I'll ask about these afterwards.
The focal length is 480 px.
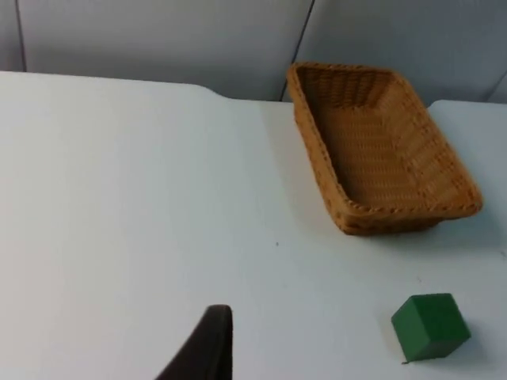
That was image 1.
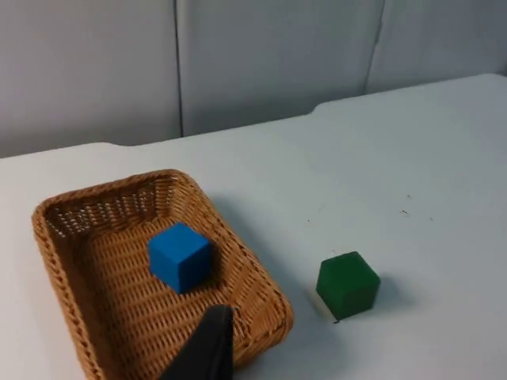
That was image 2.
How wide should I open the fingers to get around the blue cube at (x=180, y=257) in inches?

3.1

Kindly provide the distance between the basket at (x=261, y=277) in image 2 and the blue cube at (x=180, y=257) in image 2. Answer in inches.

3.6

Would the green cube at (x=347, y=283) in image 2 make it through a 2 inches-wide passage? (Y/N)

N.

